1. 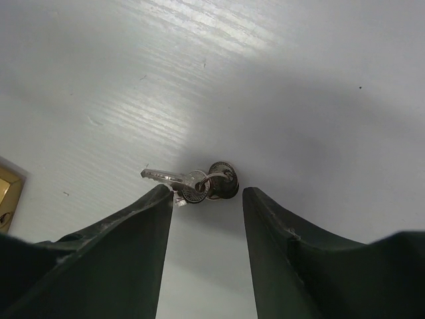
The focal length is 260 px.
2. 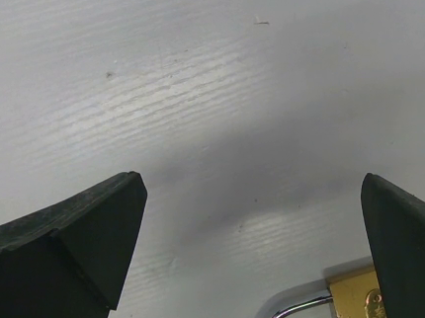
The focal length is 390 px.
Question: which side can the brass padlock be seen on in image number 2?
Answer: Right.

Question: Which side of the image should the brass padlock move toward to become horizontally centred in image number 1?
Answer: Right.

